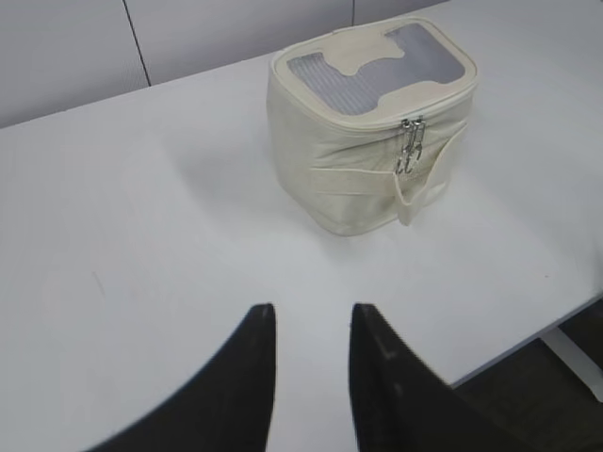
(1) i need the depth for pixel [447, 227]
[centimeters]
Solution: About 47 centimeters
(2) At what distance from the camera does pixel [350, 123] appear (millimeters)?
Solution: About 379 millimeters
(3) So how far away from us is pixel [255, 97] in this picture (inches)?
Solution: About 26 inches
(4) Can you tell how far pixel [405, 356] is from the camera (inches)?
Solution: About 4 inches
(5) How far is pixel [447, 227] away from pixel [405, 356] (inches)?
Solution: About 16 inches
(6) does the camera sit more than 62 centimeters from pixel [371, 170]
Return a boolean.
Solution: False
